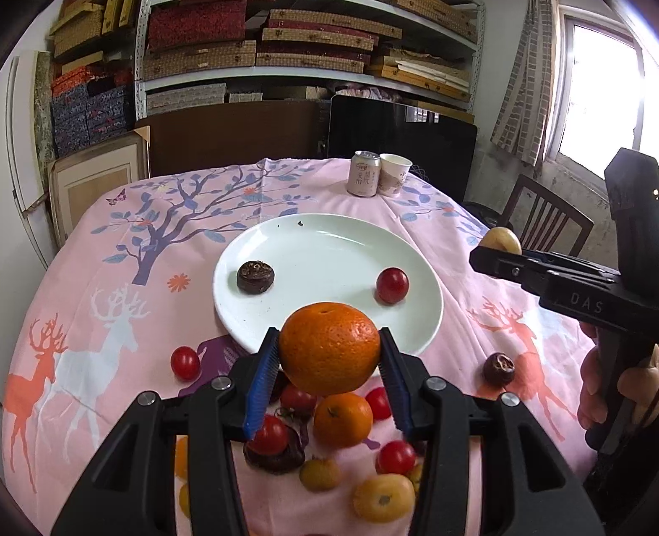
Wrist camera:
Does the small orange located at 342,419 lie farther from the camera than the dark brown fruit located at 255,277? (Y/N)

N

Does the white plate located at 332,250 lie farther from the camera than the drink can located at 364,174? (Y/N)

N

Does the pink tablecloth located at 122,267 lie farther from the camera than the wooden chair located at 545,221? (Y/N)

N

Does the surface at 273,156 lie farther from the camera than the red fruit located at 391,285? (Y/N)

Y

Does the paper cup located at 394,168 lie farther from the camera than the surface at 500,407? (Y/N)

Y

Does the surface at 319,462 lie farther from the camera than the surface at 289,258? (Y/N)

N

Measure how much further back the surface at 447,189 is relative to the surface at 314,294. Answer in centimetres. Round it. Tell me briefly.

About 116 centimetres.

